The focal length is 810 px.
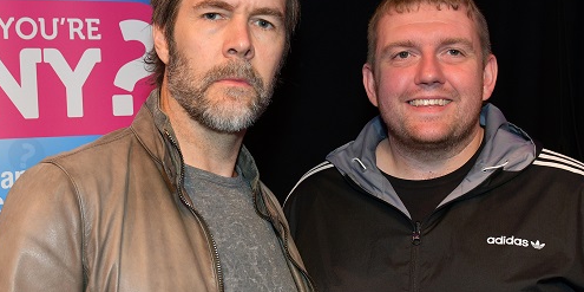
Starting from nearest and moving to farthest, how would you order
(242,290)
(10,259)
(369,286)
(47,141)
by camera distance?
(10,259), (242,290), (369,286), (47,141)

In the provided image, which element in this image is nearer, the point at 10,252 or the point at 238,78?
the point at 10,252

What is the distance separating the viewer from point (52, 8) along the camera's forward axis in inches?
103

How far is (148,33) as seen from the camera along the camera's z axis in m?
2.84

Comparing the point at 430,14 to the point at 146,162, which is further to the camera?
the point at 430,14

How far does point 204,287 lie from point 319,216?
704 mm

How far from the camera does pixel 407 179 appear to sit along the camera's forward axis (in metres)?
2.38

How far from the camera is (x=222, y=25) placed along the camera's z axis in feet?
6.55

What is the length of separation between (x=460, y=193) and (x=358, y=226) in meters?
0.30

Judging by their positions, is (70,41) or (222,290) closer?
(222,290)

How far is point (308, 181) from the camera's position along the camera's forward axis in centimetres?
254

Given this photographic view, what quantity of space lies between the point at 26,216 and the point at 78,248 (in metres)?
0.12

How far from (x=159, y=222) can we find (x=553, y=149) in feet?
6.98

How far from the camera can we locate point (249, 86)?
1.97m

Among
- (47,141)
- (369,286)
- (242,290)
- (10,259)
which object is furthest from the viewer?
(47,141)

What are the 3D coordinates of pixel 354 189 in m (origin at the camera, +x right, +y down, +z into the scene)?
(0.18, 0.13, 2.38)

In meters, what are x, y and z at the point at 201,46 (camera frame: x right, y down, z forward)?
(-0.22, -0.24, 1.97)

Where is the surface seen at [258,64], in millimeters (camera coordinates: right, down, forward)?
(-81, -199, 2004)

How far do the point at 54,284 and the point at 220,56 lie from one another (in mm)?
680

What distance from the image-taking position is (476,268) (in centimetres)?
214

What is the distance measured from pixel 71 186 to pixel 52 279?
0.66ft

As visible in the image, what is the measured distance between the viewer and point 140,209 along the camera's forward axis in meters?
1.76

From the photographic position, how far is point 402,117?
2.29m
